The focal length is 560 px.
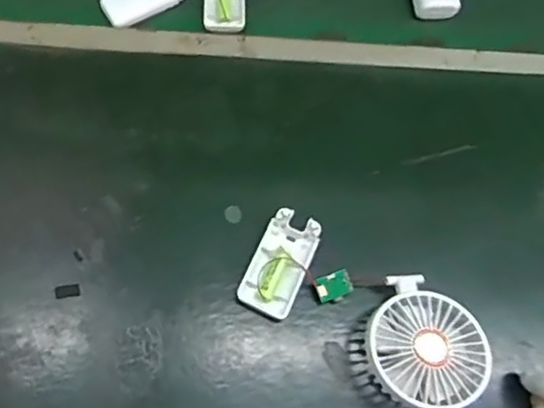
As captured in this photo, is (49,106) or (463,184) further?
(463,184)

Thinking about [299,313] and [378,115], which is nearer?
[299,313]

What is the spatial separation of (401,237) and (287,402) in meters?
0.186

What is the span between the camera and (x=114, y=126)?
53.4 cm

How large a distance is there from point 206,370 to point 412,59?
381 mm

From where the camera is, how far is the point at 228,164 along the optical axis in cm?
55.9

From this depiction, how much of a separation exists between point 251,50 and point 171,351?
330 mm

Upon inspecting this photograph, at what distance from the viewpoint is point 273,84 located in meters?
0.568

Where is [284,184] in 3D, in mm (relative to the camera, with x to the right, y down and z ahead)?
(8, -20, 561)

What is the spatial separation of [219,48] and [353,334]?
0.322m

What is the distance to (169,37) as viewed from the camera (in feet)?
1.983

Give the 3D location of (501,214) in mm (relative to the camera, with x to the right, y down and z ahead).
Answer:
(203, 8, 575)

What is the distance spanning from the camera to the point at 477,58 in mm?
645

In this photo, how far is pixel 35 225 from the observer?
1.635 ft

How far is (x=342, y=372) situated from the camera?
0.502 meters

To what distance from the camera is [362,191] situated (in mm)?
570

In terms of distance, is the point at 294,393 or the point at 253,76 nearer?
the point at 294,393

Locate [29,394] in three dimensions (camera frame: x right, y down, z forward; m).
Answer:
(-0.200, 0.158, 0.442)

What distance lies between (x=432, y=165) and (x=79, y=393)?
38.9cm

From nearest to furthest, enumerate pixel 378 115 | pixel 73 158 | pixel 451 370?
pixel 451 370 → pixel 73 158 → pixel 378 115

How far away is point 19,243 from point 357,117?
349 mm

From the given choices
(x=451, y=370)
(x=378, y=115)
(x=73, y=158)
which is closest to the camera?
(x=451, y=370)

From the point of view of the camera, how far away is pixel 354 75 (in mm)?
581
